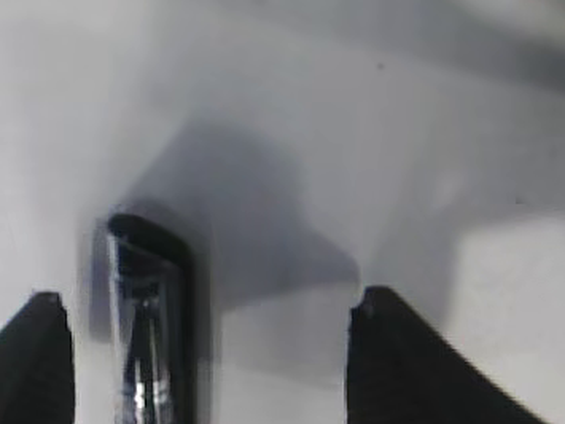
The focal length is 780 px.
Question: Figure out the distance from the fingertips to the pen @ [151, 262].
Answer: 0.5in

